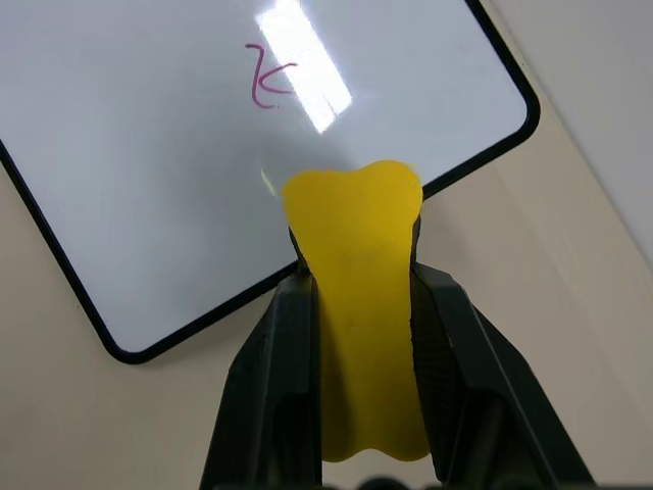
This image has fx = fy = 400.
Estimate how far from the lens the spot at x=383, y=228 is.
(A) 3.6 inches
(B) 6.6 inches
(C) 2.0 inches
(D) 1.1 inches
(A)

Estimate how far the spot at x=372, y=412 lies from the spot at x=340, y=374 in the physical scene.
0.4 inches

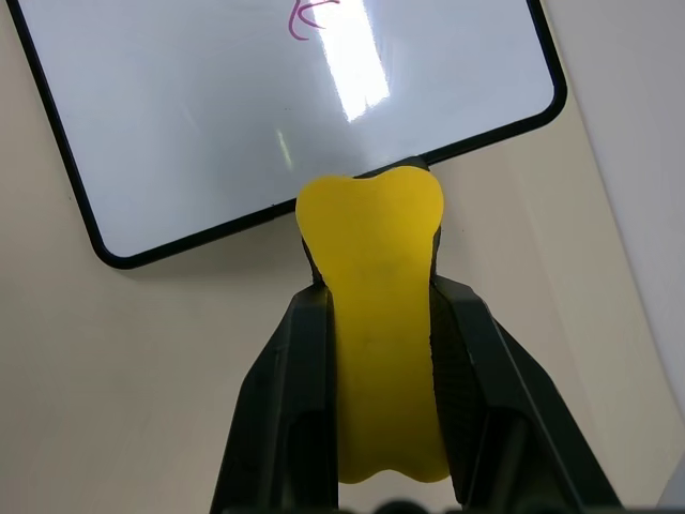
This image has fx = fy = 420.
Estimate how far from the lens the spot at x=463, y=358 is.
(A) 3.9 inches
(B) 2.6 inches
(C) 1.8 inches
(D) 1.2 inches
(B)

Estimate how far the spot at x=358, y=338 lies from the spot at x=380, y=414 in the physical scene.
0.6 inches

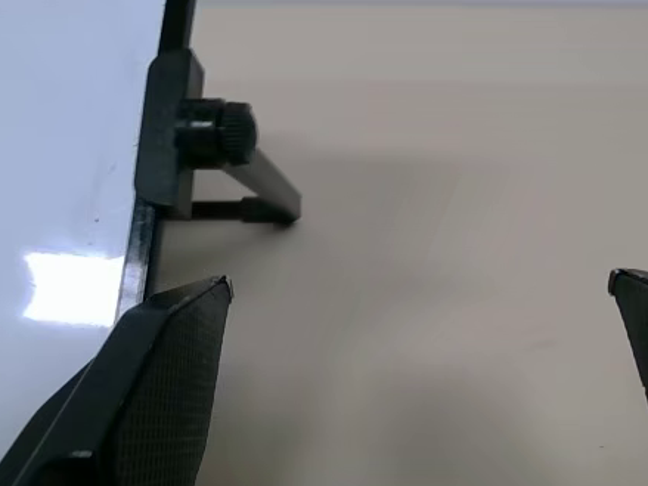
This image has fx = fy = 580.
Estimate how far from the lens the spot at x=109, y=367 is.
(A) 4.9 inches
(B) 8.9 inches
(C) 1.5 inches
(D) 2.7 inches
(D)

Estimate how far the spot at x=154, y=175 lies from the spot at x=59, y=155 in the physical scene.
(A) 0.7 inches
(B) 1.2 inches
(B)

